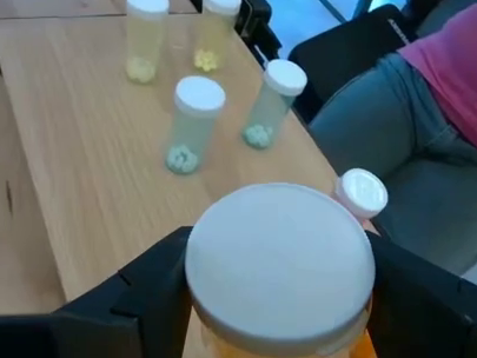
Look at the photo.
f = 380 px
In a camera frame with z pointing forward, is the z-offset from the round white cap @ (280, 257) to the bottle @ (285, 79) positive or negative? -> positive
Suppose the round white cap @ (280, 257) and the bottle @ (285, 79) were shifted, keeping their distances from the camera, so it looked straight through both. Which would be at the back, the bottle @ (285, 79) or the round white cap @ (280, 257)? -> the bottle
